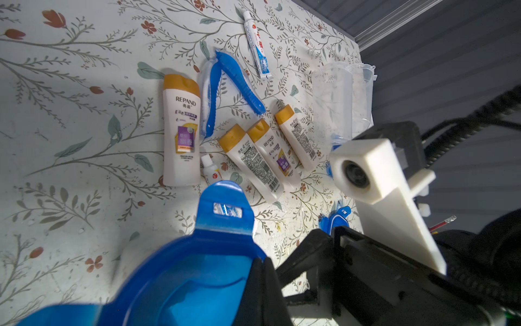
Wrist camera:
Determine if the end effector, advanced 25 cm along its pointing direction, would still be short of the bottles at (259, 159). Yes or no? -> no
